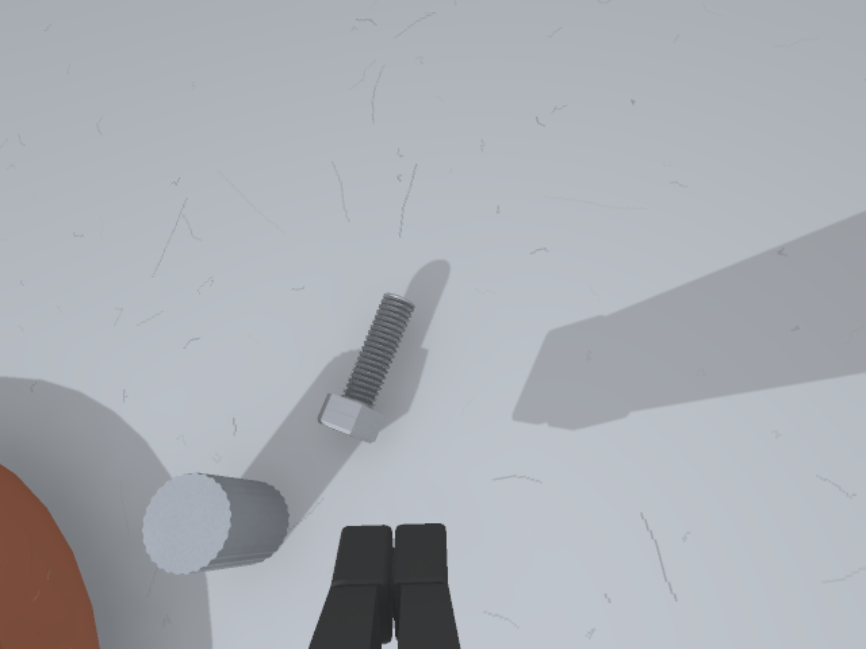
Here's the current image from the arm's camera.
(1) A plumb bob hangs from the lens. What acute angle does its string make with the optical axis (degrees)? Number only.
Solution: 21
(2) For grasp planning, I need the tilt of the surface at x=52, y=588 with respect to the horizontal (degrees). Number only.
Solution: 19
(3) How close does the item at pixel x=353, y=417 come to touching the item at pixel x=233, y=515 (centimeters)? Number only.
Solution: 2
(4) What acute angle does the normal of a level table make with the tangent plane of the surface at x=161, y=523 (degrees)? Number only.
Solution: 90
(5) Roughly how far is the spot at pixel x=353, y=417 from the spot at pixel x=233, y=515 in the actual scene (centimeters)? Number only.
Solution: 4
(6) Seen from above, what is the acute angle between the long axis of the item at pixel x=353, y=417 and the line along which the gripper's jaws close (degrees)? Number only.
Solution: 67
